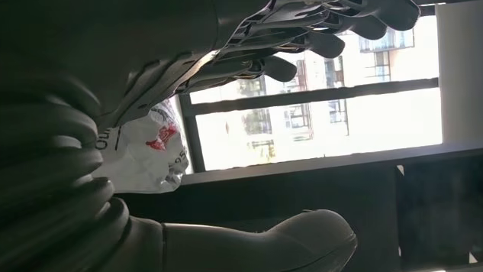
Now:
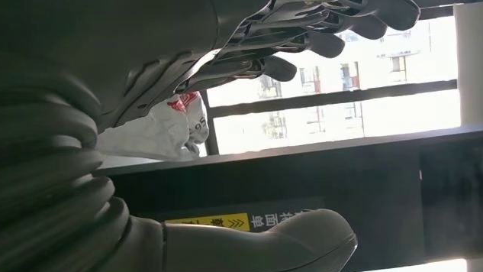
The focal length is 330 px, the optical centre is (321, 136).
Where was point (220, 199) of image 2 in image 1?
[203, 218]
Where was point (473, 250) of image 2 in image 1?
[446, 263]
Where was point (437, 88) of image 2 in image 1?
[419, 86]
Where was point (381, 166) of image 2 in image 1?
[359, 186]
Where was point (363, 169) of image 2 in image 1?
[342, 188]
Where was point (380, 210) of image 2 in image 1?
[358, 227]
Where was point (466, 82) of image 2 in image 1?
[447, 82]
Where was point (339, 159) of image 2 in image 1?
[319, 179]
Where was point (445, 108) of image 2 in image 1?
[426, 108]
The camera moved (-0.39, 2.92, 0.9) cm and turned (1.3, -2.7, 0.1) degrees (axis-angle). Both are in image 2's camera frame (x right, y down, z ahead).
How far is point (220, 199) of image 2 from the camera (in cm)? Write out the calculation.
Same point in image 1: (203, 218)
Lens distortion: small
Without the rotation = (203, 218) rotated by (-1.3, 2.7, -0.1) degrees = (220, 225)
Shift in y = 225 - 199 = 26 px
Pixels from centre = 225 - 136 = 89 px
Depth = (focal length * move down - pixels from centre * move ahead) / shift = (330 * 2.92 - 89 * 0.9) / 26 = (963.6 - 80.1) / 26 = 883.5 / 26 = 34.0 cm
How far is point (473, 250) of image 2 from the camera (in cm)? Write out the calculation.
Same point in image 1: (446, 263)
Lens distortion: small
Without the rotation = (446, 263) rotated by (-1.3, 2.7, -0.1) degrees = (466, 274)
Shift in y = 274 - 250 = 24 px
Pixels from centre = 274 - 136 = 138 px
Depth = (focal length * move down - pixels from centre * move ahead) / shift = (330 * 2.92 - 138 * 0.9) / 24 = (963.6 - 124.2) / 24 = 839.4 / 24 = 35.0 cm
